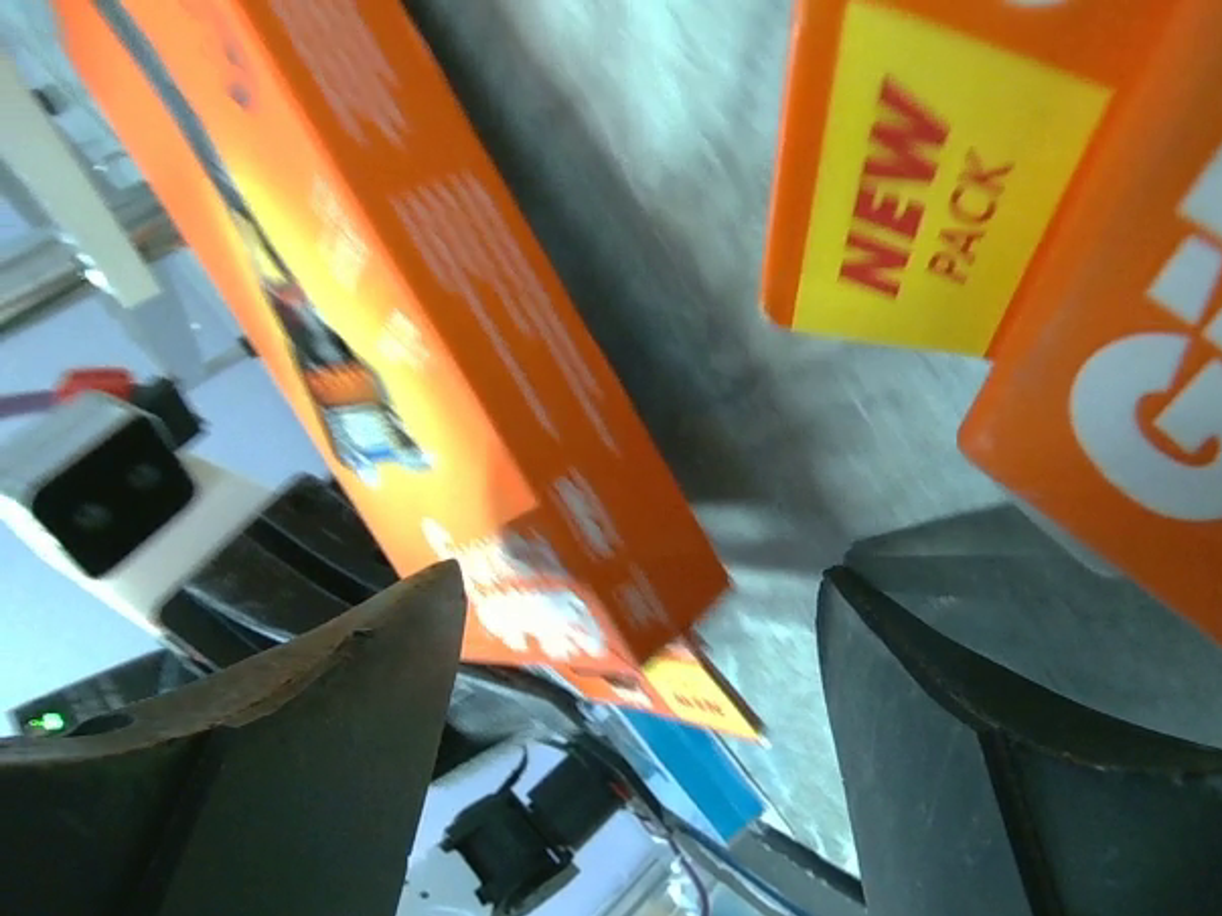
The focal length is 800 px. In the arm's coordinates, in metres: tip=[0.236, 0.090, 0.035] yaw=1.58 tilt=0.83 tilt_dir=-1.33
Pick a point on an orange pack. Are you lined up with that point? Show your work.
Orange pack: at (298, 132)
Spot straight below the gripper: (741, 491)
Error right in the picture ≈ -0.065 m
Error up in the picture ≈ 0.064 m
Picture right, in the arm's axes = (cos(yaw), sin(yaw)) = (cos(1.58), sin(1.58)) = (-0.009, 1.000)
Picture up, in the arm's axes = (-sin(yaw), cos(yaw)) = (-1.000, -0.009)
Move = error right × picture right + error up × picture up = -0.065 × (-0.009, 1.000) + 0.064 × (-1.000, -0.009) = (-0.063, -0.066) m
Target = tip + move = (0.236, 0.090) + (-0.063, -0.066) = (0.173, 0.024) m
Length of the move = √((-0.063)² + (-0.066)²) = 0.091 m
Lined up (within 0.02 m)? 0.091 ≥ 0.02, so no
